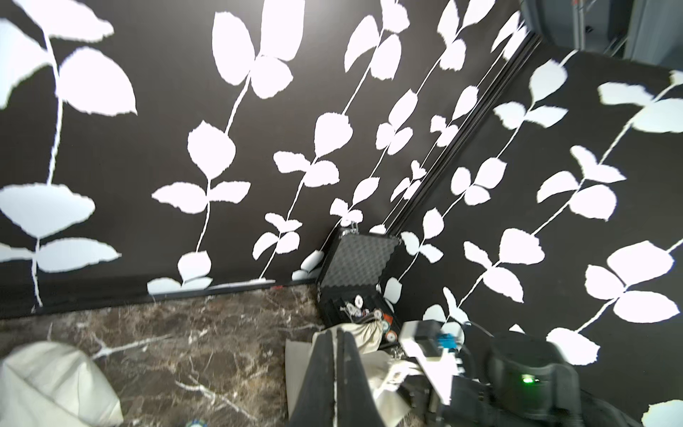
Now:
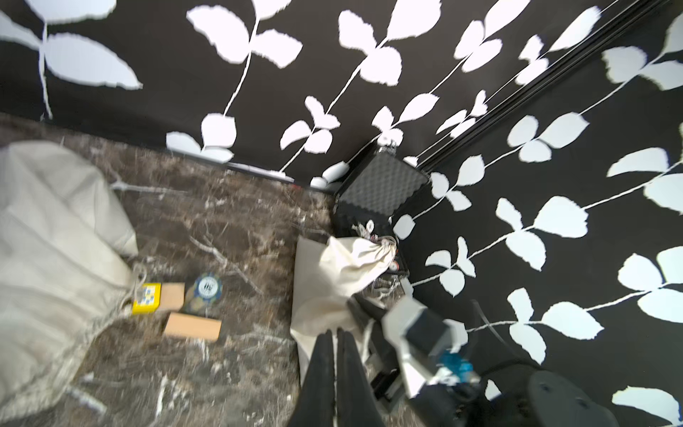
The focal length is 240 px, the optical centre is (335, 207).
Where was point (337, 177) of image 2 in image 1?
[315, 264]
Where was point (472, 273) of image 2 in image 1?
[466, 321]
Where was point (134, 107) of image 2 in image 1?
[116, 272]
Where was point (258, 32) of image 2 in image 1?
[212, 187]
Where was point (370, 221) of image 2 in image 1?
[358, 296]
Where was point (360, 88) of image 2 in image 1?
[309, 193]
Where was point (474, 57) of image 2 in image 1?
[393, 144]
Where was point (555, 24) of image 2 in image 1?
[446, 104]
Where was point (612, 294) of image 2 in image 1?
[590, 309]
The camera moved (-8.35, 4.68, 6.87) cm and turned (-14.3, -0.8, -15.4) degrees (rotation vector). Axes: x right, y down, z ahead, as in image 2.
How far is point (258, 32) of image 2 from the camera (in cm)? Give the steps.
Match in image 1: (212, 187)
Lens distortion: small, but non-square pixels can throw off triangulation
Estimated depth ≈ 38.7 cm
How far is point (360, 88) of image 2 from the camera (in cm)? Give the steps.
Match in image 1: (309, 193)
Lens distortion: small, but non-square pixels can throw off triangulation
Estimated depth ≈ 53.4 cm
